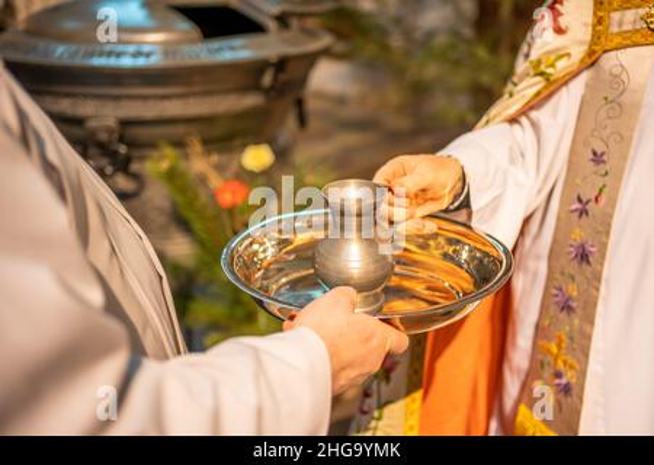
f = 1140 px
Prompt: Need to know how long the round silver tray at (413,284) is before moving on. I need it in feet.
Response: close to 1.0 feet

